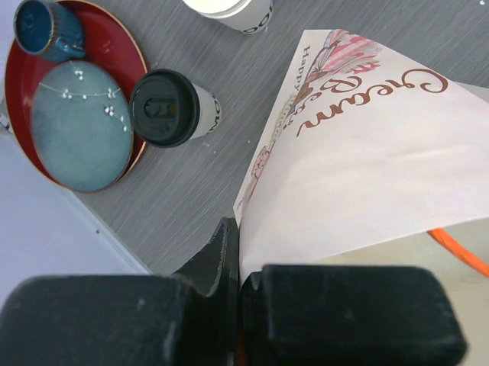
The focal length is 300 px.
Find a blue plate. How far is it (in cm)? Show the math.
Location: (80, 122)
Edge pixels: (68, 62), (94, 191)
Size in pixels = √((94 − 68)² + (191 − 62)²) = 132 px
Physical size ≈ 20.8 cm
Distance from the camera = focal length × physical size / size in pixels = 300 × 20.8 / 132 = 47.3 cm
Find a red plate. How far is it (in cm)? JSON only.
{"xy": [112, 49], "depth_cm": 46.8}
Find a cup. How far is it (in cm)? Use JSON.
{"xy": [48, 30], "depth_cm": 45.5}
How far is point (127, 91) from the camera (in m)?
0.471
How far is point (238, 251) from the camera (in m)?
0.098
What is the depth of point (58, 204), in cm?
59.3
